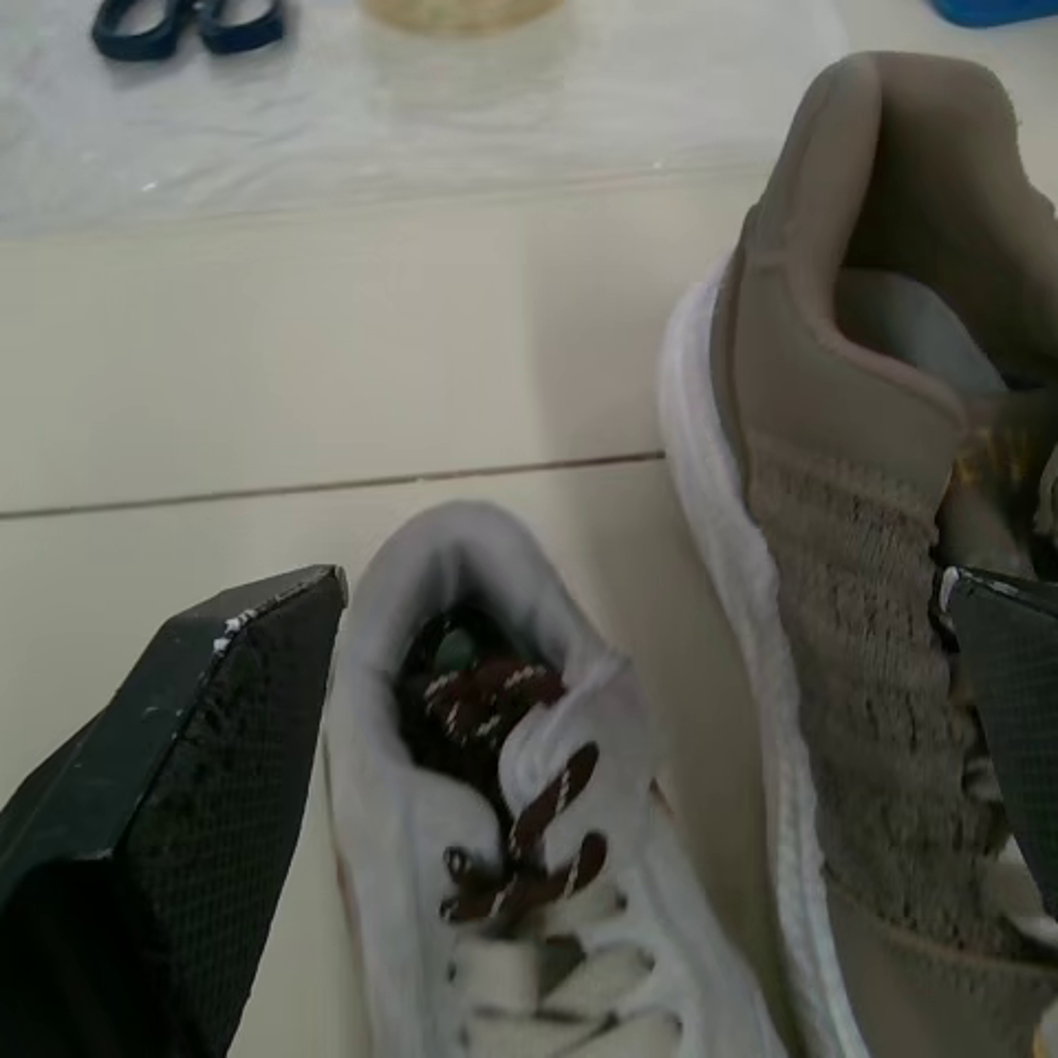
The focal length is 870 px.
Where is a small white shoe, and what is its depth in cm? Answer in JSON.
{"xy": [536, 924], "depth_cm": 14.3}
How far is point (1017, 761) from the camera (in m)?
0.09
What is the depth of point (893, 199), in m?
0.19
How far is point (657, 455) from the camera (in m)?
0.25
